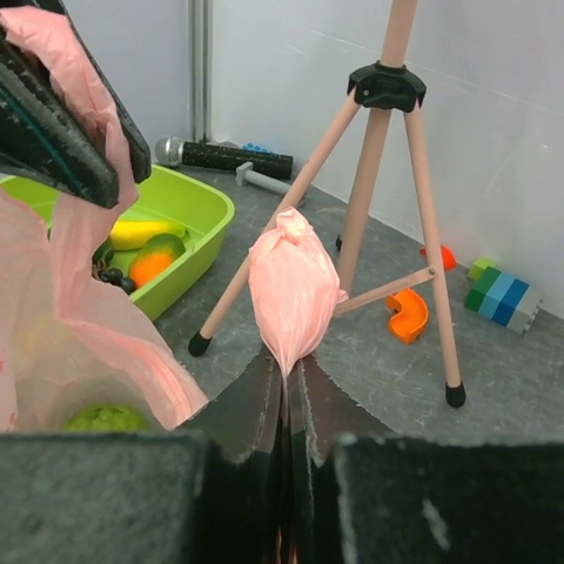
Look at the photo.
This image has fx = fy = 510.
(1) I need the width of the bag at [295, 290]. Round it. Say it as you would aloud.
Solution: two centimetres
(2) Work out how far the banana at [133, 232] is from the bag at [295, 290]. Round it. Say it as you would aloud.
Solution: fifty-six centimetres
